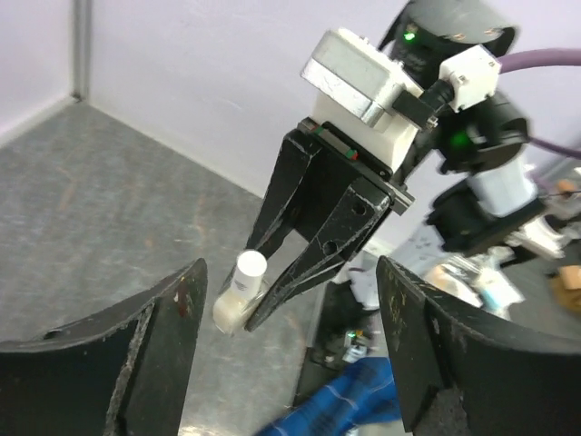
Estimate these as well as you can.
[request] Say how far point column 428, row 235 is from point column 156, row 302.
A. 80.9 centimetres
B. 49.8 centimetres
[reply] B
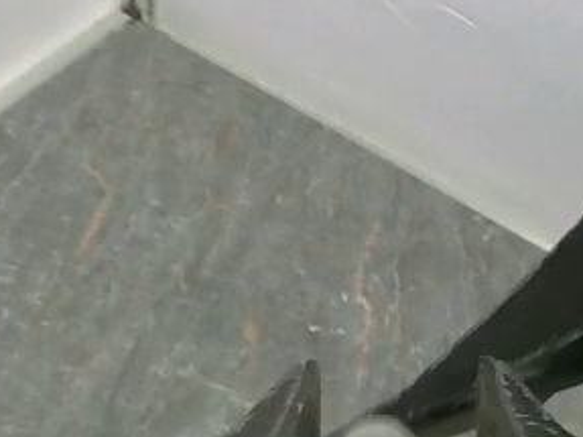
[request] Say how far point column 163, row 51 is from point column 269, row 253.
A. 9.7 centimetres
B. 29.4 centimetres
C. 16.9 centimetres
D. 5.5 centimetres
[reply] B
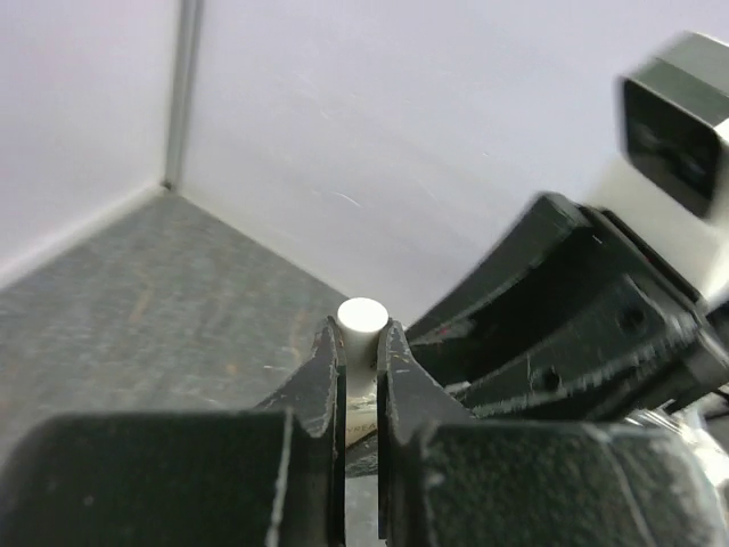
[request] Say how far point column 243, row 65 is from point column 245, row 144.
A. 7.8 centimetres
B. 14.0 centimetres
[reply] B
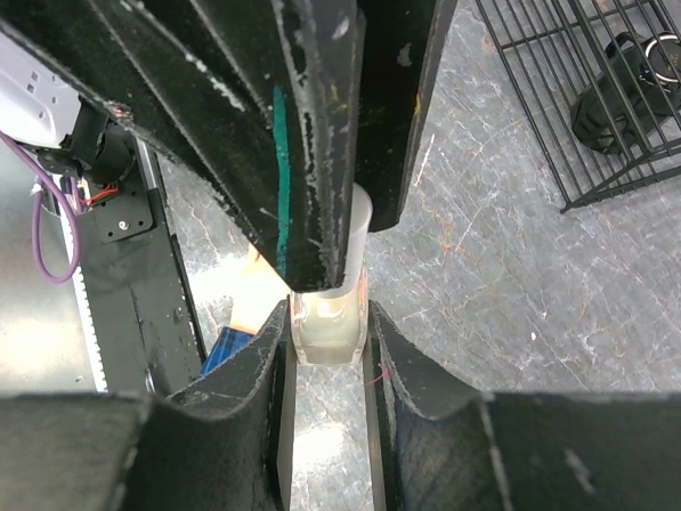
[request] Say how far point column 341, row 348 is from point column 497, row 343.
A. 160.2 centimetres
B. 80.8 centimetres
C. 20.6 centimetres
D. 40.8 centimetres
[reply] D
